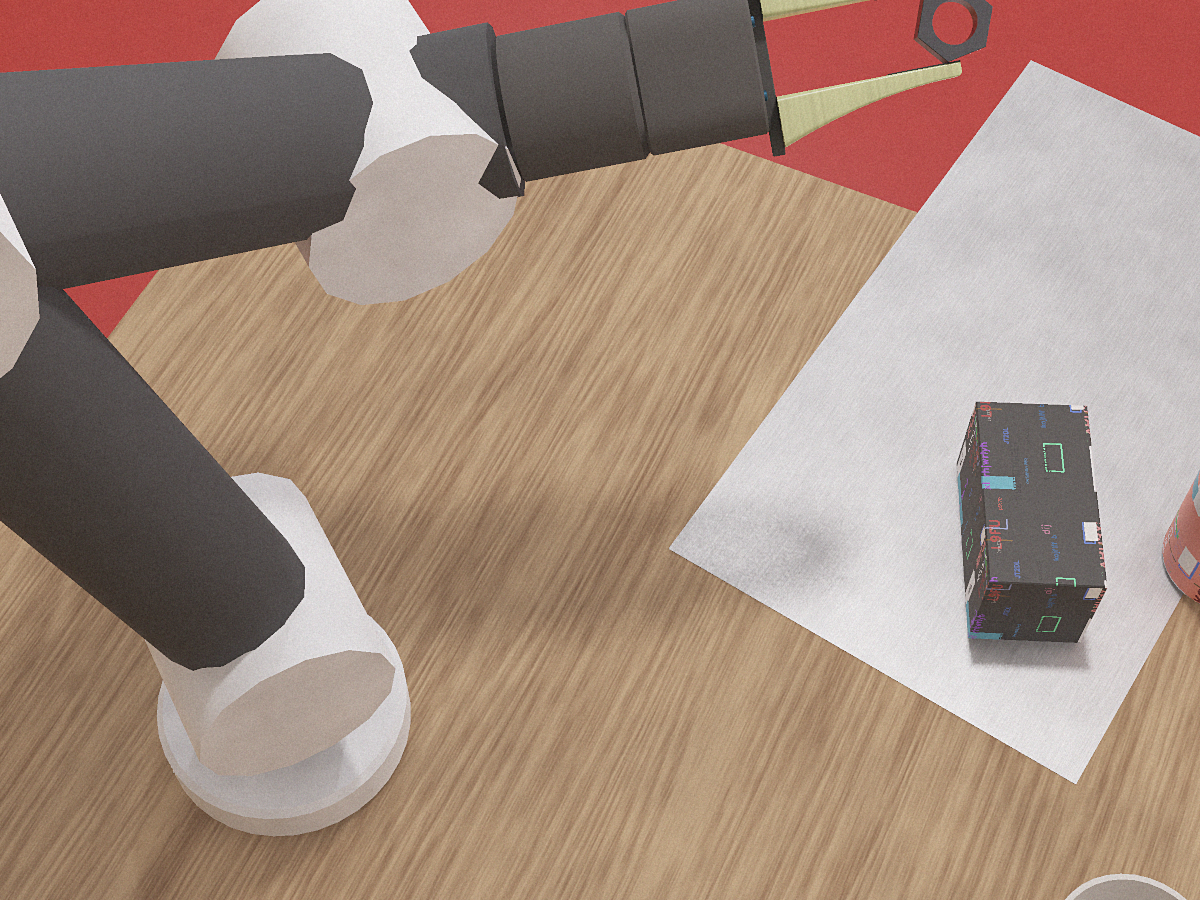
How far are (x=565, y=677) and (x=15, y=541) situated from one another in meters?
0.36

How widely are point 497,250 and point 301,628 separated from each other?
428 mm

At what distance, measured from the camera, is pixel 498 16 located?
2.67 m

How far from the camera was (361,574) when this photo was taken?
113.1cm

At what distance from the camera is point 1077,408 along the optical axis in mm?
1108

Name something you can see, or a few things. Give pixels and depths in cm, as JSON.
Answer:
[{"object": "nut", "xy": [943, 49], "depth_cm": 85.1}]

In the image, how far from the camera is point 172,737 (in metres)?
1.04

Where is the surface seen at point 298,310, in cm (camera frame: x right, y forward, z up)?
(-20.4, 123.9, 9.4)

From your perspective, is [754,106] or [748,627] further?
[748,627]

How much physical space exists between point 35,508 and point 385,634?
14.33 inches

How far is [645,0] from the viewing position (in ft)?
8.82

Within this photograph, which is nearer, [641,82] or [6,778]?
[641,82]

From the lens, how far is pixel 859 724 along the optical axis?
1.08 metres

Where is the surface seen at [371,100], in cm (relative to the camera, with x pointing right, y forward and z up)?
(-10.3, 82.3, 15.7)

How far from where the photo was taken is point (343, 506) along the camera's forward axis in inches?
45.57

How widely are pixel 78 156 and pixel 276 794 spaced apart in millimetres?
464

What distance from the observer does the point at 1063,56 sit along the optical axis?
2627mm

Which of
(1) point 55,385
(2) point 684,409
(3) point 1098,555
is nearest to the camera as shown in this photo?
(1) point 55,385
